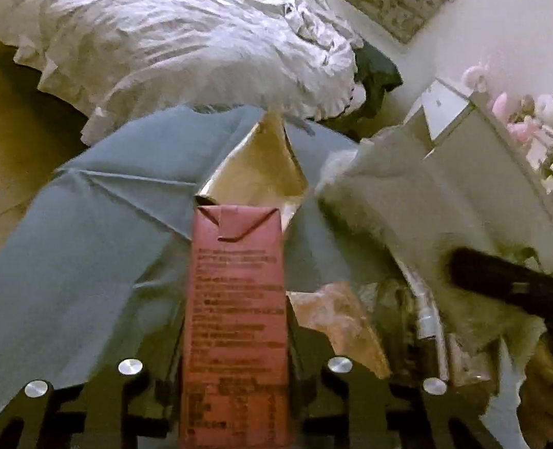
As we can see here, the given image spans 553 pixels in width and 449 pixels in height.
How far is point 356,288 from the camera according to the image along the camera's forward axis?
226 mm

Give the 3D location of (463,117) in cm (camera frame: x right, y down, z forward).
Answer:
(47.9, -26.5, 66.5)

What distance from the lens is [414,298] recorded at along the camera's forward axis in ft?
0.774

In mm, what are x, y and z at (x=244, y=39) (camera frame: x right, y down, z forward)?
(-54, -372, 556)

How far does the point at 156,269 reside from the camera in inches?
5.48

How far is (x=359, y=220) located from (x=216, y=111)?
145mm

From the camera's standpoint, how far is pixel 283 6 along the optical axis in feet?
4.444

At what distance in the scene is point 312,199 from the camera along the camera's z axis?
0.260 m

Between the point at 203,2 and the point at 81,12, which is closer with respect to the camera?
the point at 81,12

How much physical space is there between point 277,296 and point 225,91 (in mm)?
433

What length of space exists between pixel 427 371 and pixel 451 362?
0.75 inches

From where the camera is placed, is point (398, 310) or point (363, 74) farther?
point (363, 74)

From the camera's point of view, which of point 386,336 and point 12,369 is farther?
point 386,336

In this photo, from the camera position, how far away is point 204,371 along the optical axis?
83 mm

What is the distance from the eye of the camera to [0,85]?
0.718 metres

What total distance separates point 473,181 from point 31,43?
118.8 cm

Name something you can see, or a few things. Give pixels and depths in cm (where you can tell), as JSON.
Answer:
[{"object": "orange wrapper", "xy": [330, 313]}, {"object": "white dresser", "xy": [484, 154], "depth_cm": 67.7}, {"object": "brown paper bag", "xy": [259, 164], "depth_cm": 21.5}, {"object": "red drink carton", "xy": [235, 298], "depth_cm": 9.7}, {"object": "grey-blue cloth", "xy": [79, 257], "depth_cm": 11.8}]

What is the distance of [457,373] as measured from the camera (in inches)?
7.21
